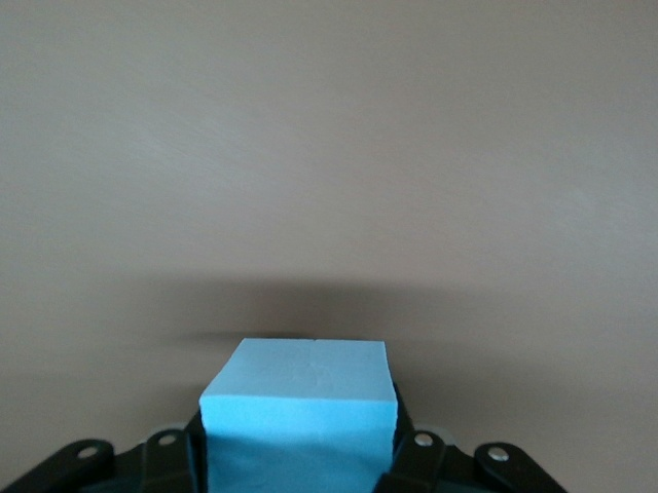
Prompt: Depth of the surface at [174, 230] from the viewer? No need to be exact.
Response: Estimated at 0.18 metres.

Prompt: Depth estimate for the blue block located at [297, 413], please. No need to be exact.
Response: The camera is 0.12 metres from the blue block located at [297, 413].

Prompt: Ranking the surface at [606, 289] and the surface at [105, 317] by distance from the camera, which comes out farther?
Response: My answer is the surface at [606, 289].

Prompt: If I'm looking through this camera, how far away is the surface at [189, 400]? No need to be exact.
Response: Its depth is about 0.19 metres.

